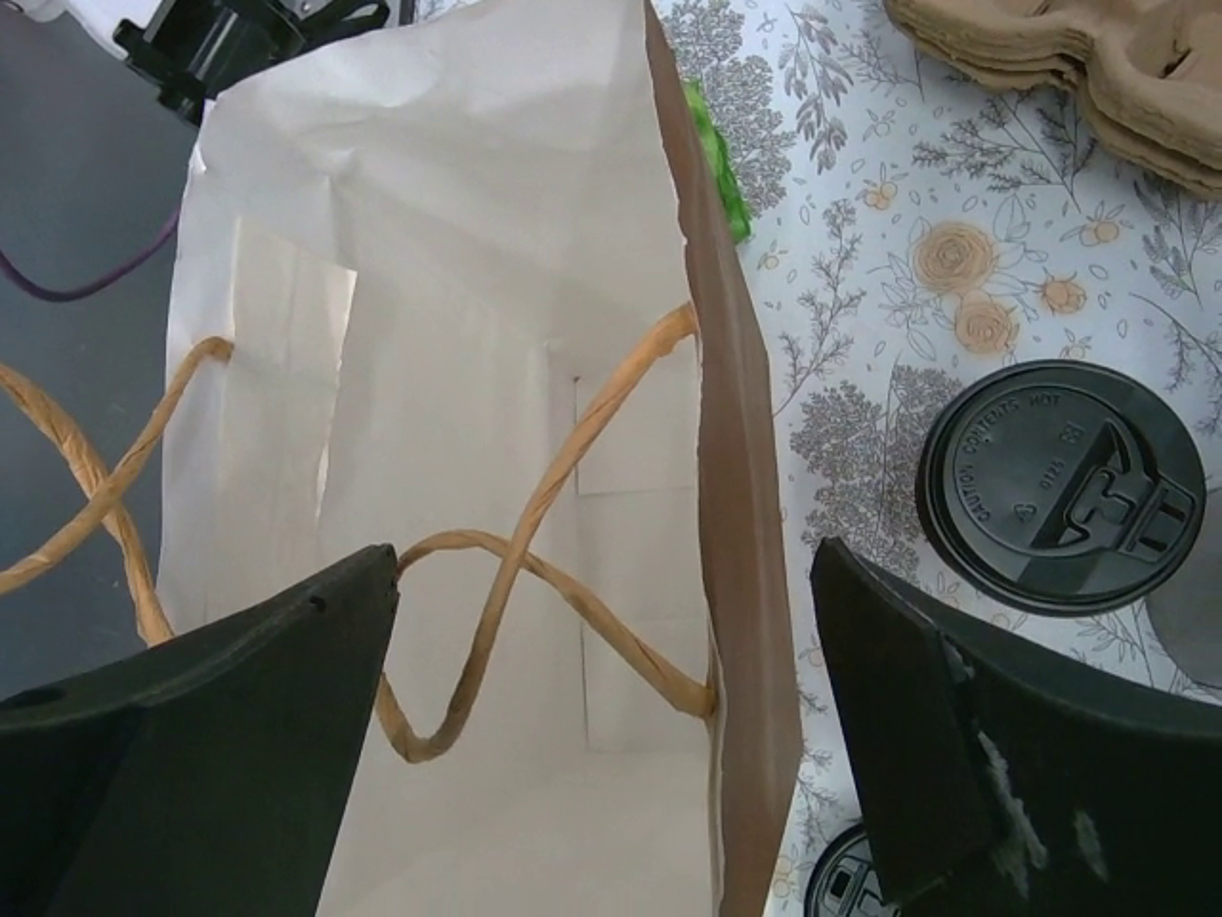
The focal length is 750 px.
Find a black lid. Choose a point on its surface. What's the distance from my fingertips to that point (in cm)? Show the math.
Where the fingertips would meet: at (604, 563), depth ~ 14.9 cm
Black lid: at (1058, 478), depth ~ 25.3 cm
Forward = object depth - fingertip depth = 25.3 - 14.9 = 10.4 cm
Right of the fingertips ~ 15.3 cm
Down from the fingertips ~ -1.5 cm
Total distance = sqrt(forward**2 + right**2 + down**2) = sqrt(10.4**2 + 15.3**2 + (-1.5)**2) = 18.6 cm
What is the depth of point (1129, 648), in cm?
33.8
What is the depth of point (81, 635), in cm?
51.5
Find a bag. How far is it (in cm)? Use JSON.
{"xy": [363, 201], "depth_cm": 22.6}
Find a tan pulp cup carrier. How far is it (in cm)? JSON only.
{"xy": [1138, 58], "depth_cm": 32.1}
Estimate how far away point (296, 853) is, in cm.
10.3
